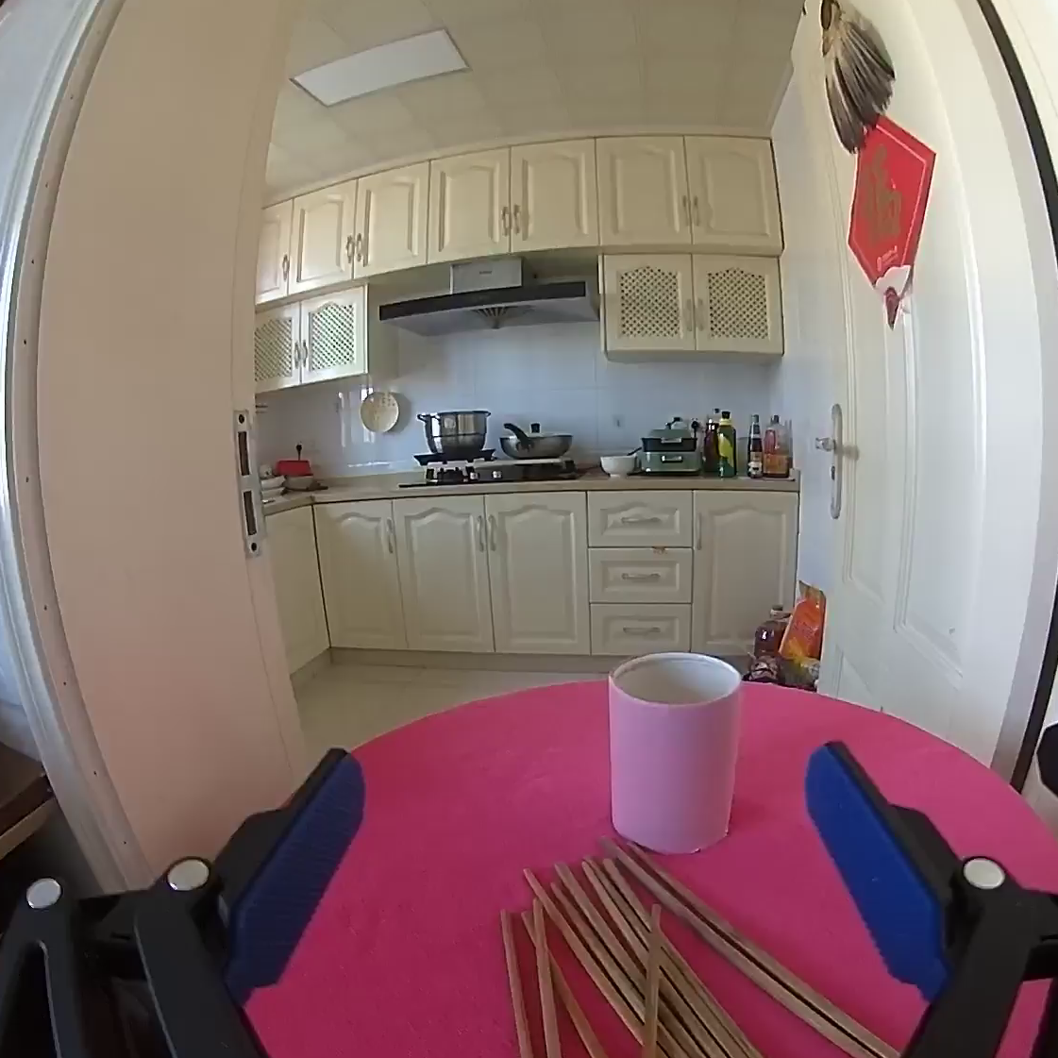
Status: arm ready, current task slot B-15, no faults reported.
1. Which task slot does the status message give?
B-15
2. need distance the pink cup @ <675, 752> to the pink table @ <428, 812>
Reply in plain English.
The distance separating the pink cup @ <675, 752> and the pink table @ <428, 812> is roughly 7.5 in.
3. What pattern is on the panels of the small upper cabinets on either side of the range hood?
A lattice pattern
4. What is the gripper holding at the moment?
Nothing
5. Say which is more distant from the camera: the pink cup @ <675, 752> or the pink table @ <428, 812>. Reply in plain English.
Ranking the pink cup @ <675, 752> and the pink table @ <428, 812> by depth, the farther comes out as the pink table.
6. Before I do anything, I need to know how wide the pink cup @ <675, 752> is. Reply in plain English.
Measured across, the pink cup @ <675, 752> comes to 3.1 in.
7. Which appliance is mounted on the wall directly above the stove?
A range hood
